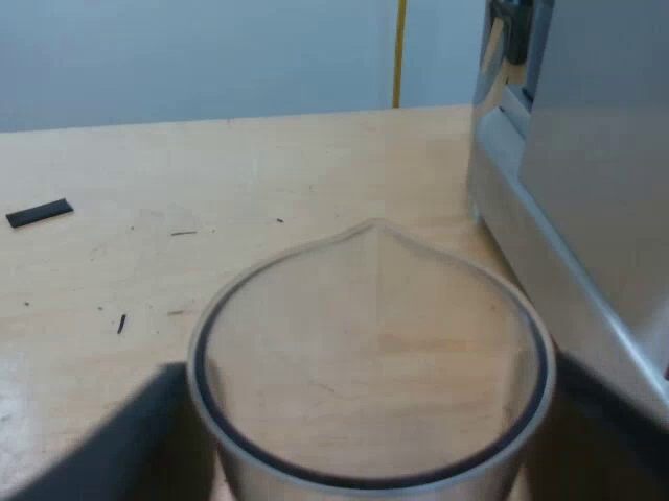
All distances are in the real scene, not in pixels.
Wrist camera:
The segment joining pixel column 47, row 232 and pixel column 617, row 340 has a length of 28 cm.
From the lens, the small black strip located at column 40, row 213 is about 34 cm away.
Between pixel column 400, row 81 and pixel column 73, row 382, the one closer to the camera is pixel column 73, row 382.
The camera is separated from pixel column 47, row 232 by 33 cm.
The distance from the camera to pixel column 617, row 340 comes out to 19 cm.
